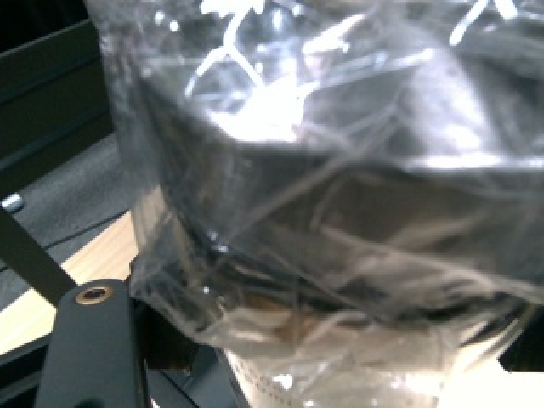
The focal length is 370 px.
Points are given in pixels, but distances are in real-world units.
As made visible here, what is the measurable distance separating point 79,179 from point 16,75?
1.51m

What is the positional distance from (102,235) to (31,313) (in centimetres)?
10.2

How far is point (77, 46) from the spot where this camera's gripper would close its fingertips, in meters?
0.19

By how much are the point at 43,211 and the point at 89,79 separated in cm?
143.6

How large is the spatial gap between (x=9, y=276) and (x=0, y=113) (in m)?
1.30

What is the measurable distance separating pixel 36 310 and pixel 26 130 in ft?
0.83

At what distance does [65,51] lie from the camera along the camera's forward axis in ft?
0.68

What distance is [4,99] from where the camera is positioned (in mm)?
196

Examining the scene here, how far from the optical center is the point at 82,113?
0.23 meters

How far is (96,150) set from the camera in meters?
1.70

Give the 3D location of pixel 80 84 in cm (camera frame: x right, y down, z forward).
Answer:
(-11.0, -7.0, 22.1)

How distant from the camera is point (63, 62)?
20.9 cm

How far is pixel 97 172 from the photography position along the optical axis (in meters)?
1.58

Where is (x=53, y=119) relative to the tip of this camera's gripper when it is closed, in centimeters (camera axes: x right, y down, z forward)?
(-14.3, -5.4, 10.7)

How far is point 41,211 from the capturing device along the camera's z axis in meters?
1.45

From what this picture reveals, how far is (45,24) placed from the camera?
1.71 metres

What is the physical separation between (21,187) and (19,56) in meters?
0.07

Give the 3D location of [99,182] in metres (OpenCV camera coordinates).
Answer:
(-0.687, -0.085, 1.529)

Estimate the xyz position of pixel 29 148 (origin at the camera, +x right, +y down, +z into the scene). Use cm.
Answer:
(-13.4, -3.1, 21.4)

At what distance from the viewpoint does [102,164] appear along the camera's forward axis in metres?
1.62
